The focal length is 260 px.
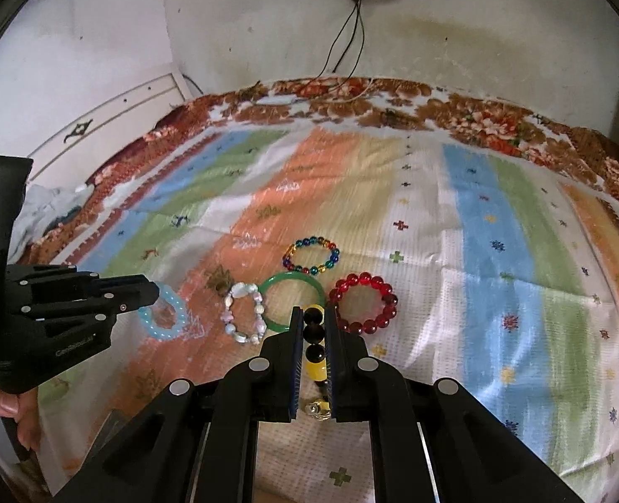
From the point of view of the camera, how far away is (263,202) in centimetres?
39.3

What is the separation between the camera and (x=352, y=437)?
6.18 inches

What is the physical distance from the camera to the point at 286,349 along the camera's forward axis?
0.09 meters

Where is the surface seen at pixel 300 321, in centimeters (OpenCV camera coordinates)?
(-0.4, 3.1, 11.0)

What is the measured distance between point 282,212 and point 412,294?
21.6 centimetres

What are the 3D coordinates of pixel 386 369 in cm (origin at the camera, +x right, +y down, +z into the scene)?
(2.5, 3.9, 7.5)

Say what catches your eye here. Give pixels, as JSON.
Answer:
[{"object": "blue bracelet", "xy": [164, 313]}]

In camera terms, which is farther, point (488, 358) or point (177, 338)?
point (177, 338)

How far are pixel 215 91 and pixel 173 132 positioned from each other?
0.42 metres

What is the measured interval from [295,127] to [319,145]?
16.0 cm

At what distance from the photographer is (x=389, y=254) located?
28.6cm

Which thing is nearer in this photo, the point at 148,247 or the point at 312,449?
the point at 312,449

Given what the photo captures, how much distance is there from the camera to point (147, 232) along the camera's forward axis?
0.37 meters

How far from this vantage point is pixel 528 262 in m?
0.25

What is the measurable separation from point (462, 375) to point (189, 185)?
53.8 centimetres

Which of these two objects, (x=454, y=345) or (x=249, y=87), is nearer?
(x=454, y=345)

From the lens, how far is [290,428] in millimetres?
168

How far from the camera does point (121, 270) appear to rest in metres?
0.31
